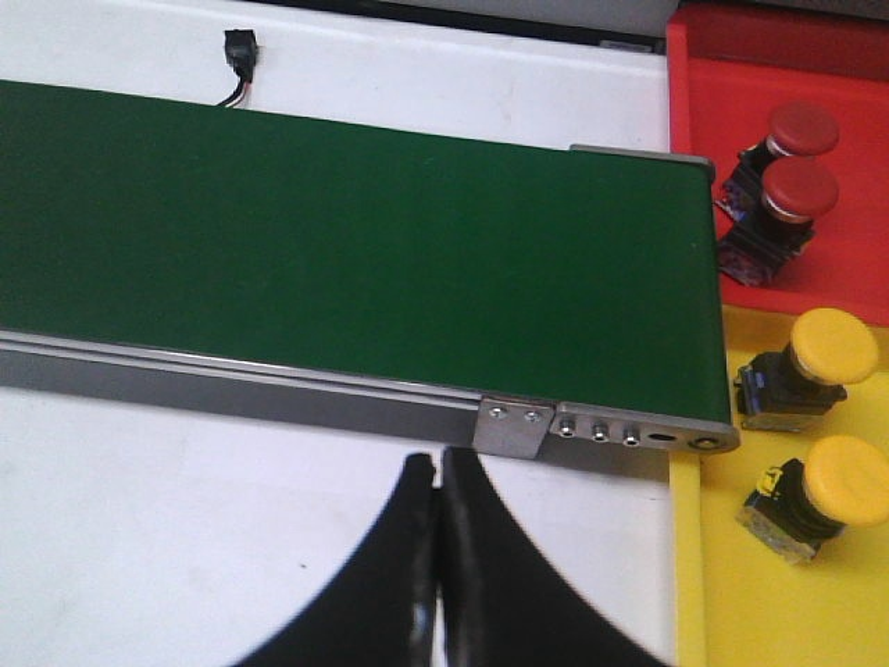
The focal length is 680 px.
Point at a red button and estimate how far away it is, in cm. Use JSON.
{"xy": [803, 128], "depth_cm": 37.8}
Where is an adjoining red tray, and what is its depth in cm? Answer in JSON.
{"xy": [742, 61], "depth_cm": 51.5}
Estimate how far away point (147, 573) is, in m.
0.327
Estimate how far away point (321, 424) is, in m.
0.363
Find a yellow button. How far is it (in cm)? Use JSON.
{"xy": [848, 471], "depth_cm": 28.4}
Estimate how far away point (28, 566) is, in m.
0.327
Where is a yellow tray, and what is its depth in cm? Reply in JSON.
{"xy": [752, 610], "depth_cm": 32.5}
